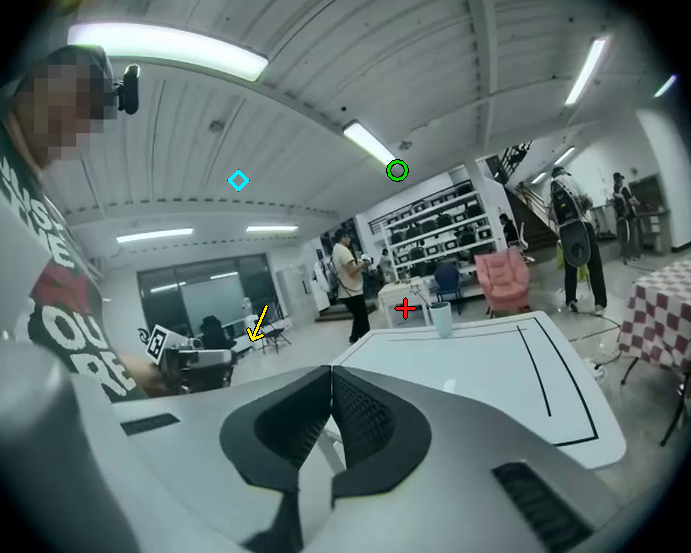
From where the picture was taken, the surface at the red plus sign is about 350 centimetres away.
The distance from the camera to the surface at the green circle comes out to 319 centimetres.
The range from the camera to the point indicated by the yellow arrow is 376 centimetres.
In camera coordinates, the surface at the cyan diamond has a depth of 208 centimetres.
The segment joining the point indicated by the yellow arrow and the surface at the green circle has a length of 508 centimetres.
